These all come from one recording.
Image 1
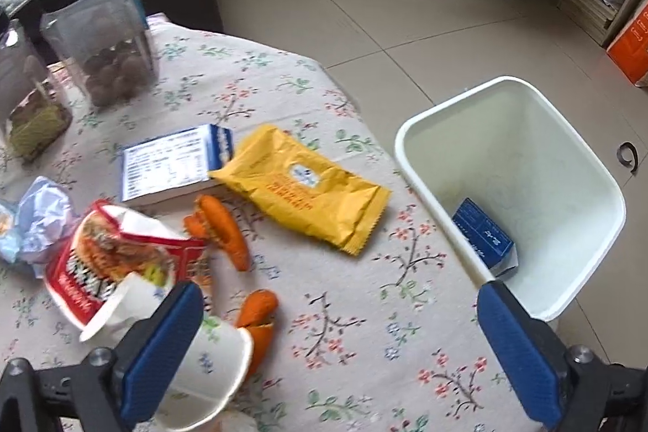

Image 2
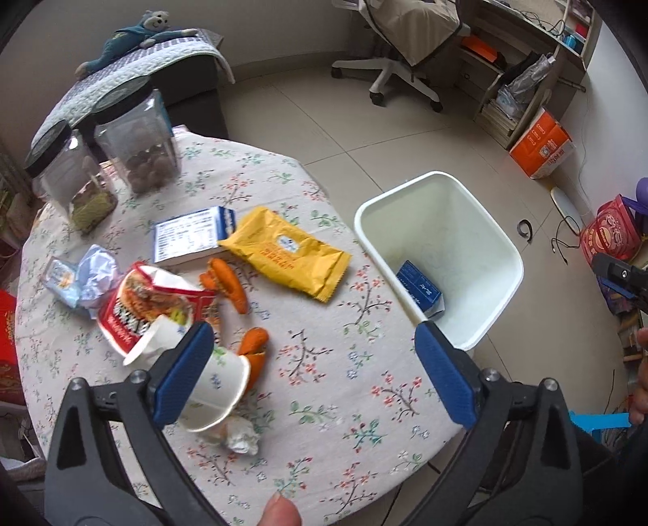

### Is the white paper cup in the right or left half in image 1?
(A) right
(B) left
(B) left

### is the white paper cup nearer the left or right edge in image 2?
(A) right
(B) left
(B) left

